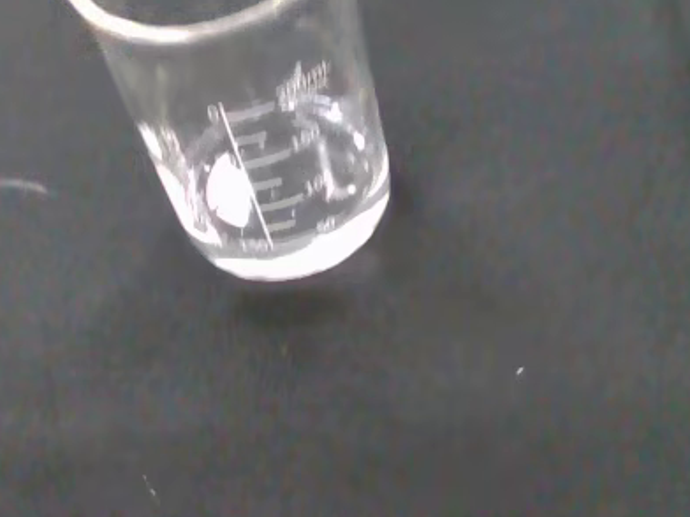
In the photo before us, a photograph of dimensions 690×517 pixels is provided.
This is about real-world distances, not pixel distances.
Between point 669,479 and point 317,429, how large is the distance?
0.282ft

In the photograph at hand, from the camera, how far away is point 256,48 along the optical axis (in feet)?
0.802

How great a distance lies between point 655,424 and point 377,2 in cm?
18.1

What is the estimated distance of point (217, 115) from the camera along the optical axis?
261mm

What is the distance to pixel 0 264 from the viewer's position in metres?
0.330

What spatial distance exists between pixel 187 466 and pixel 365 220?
0.280 feet

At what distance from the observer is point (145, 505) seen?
0.272 m

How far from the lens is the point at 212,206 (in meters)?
0.287

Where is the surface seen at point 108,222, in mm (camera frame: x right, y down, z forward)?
(-74, -11, 333)

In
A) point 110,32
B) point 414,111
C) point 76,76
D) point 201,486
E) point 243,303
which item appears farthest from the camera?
point 76,76

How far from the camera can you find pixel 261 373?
0.291 meters

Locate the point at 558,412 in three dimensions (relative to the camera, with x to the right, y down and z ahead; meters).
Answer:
(0.053, 0.038, 0.270)

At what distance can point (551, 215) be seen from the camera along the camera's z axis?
1.008 ft

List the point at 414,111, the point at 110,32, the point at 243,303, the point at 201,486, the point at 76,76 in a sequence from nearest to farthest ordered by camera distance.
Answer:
the point at 110,32
the point at 201,486
the point at 243,303
the point at 414,111
the point at 76,76

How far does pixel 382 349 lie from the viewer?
289 millimetres

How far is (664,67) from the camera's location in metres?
0.334

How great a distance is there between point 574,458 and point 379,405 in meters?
0.050

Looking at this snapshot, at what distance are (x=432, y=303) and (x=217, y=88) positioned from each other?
0.284 feet

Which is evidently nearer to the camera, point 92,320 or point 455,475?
point 455,475

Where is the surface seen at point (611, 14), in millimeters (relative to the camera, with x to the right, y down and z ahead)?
(86, -79, 352)

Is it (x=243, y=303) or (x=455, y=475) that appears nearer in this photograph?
(x=455, y=475)

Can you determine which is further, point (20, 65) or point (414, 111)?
point (20, 65)

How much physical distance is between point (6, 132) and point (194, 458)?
0.491ft
